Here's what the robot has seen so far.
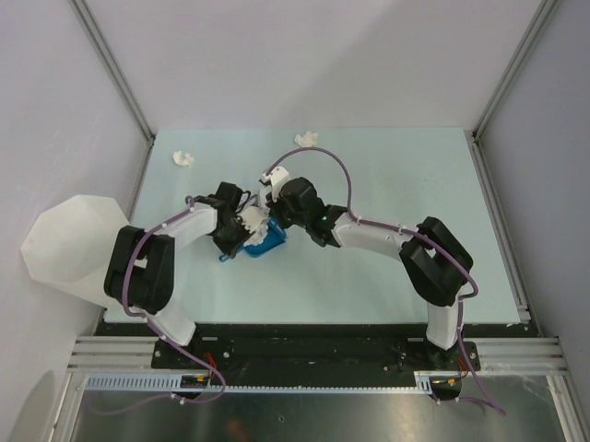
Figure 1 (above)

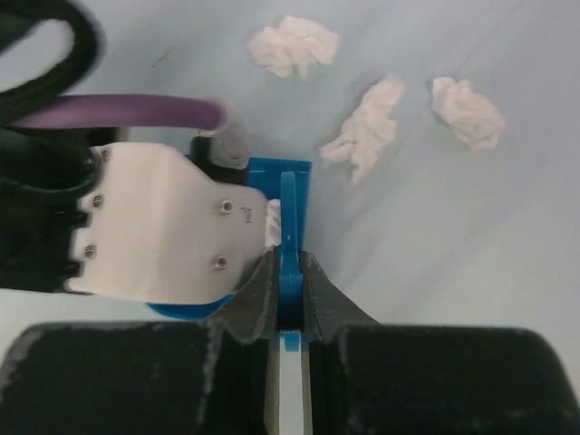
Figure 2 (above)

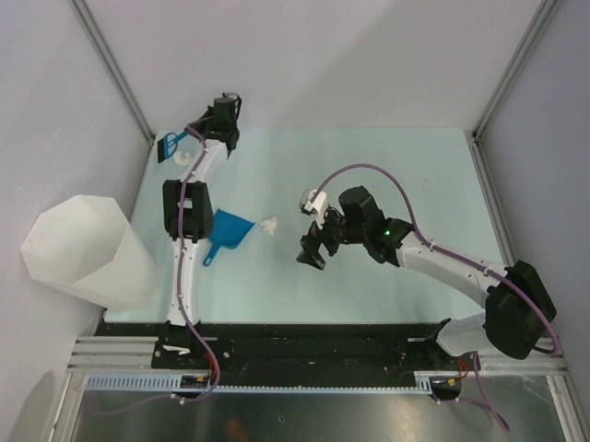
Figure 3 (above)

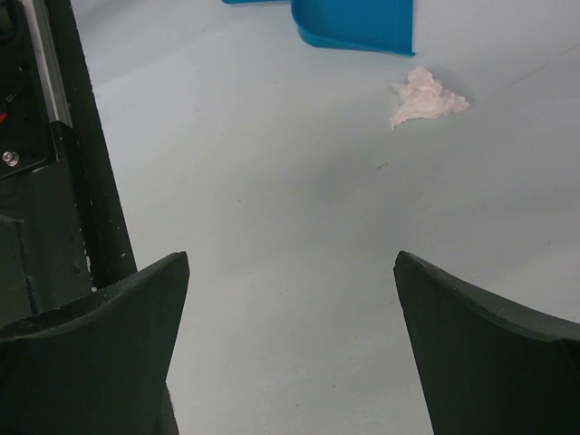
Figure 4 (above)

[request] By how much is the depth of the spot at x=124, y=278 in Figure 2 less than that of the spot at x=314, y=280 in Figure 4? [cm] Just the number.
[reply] 17.4
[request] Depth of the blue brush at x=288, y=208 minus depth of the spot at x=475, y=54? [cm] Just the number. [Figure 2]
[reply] -15.1
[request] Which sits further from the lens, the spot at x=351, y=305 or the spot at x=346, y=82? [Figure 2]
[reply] spot at x=346, y=82
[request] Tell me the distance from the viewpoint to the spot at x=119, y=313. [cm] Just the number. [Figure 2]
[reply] 25.9
